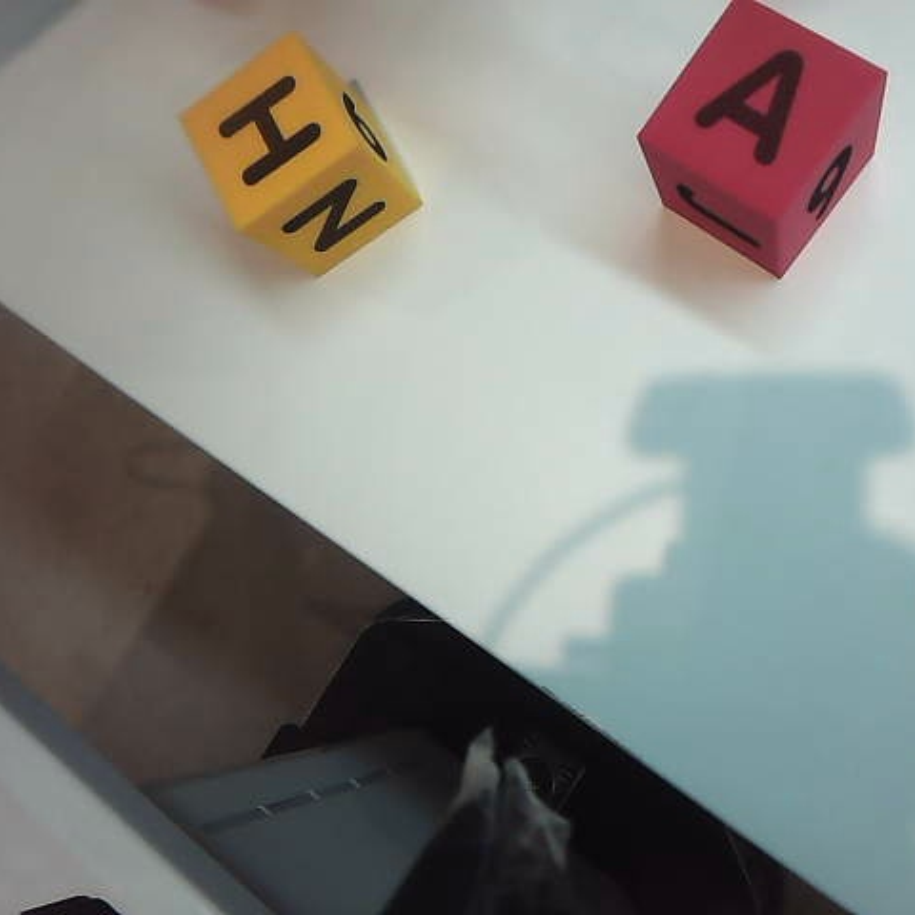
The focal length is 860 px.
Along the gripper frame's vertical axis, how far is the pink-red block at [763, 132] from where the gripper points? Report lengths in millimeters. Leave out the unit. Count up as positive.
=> 31
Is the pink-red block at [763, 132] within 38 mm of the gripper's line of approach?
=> Nope
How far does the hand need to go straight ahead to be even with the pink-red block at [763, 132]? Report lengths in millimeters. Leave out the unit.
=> 195
